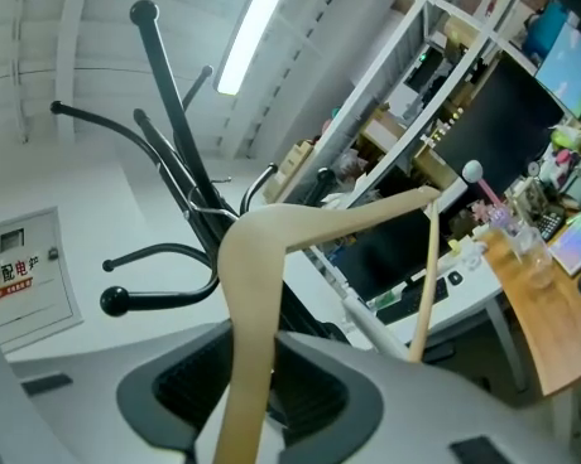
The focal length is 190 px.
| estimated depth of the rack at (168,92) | 0.10 metres |
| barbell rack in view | NO |
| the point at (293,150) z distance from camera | 1.39 metres |
